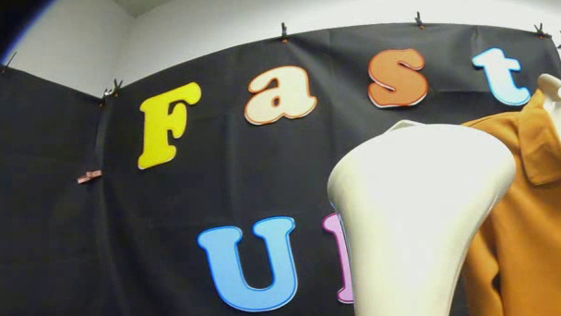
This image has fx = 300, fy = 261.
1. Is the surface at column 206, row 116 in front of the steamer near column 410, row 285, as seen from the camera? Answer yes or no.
no
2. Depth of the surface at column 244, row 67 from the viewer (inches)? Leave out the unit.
43.2
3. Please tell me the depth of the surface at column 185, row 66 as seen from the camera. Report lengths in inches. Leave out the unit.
46.9
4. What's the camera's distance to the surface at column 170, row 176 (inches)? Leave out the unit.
42.1
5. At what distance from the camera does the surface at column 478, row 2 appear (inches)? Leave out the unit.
39.4
